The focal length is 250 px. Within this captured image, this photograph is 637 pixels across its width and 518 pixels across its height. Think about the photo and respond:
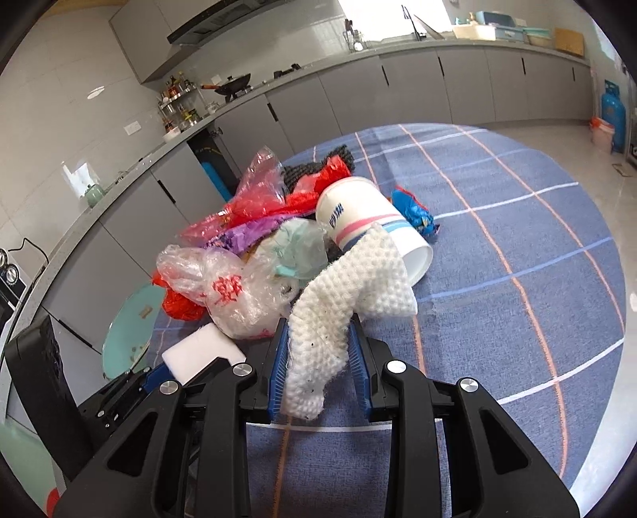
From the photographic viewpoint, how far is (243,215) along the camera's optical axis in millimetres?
236

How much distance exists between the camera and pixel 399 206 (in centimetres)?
21.6

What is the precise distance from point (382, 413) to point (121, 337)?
54.8 centimetres

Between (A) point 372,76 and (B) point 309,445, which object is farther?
(A) point 372,76

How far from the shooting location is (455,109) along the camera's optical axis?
52.49 inches

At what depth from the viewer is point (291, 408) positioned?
0.364 ft

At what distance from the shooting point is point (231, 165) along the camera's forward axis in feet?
5.778

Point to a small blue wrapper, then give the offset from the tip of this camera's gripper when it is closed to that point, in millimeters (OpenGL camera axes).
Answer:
[414, 211], offset (88, 81, -76)

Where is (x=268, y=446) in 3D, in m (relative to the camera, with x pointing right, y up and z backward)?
(-0.032, -0.130, -0.135)

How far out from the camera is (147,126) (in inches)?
56.80

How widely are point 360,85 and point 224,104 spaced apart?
99.6 cm

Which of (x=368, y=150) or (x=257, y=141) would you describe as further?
(x=257, y=141)

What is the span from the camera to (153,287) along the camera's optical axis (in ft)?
1.377

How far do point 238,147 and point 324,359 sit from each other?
74.08 inches

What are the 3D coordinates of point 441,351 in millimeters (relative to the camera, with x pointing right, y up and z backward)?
(87, -61, -145)

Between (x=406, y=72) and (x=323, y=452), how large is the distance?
1849 mm

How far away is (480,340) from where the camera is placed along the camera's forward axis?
13.6 cm

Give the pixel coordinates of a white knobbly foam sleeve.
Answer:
(339, 303)

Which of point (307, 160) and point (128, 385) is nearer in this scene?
point (128, 385)

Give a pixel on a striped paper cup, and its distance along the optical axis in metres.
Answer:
(358, 207), 0.195 metres

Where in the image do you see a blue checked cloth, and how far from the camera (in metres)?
[518, 247], 0.165 metres
